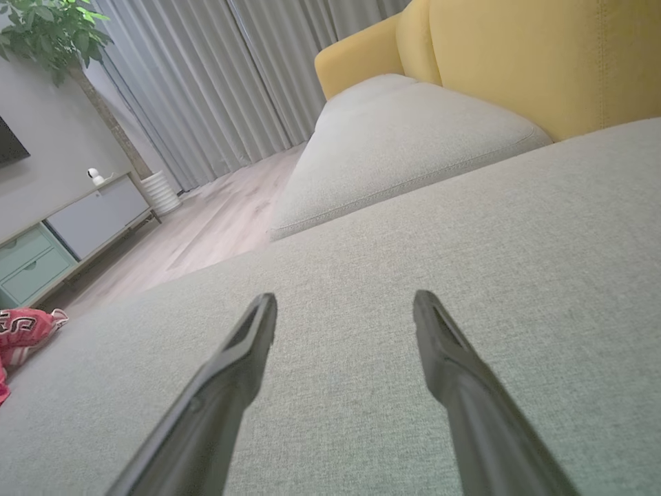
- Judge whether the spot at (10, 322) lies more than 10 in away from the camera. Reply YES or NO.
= YES
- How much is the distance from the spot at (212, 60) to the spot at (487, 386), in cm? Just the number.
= 405.9
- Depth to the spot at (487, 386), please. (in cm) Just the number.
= 6.8
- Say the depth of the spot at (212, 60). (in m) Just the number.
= 3.473
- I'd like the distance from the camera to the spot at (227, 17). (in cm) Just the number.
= 329.4
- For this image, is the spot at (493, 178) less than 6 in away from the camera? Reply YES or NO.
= NO
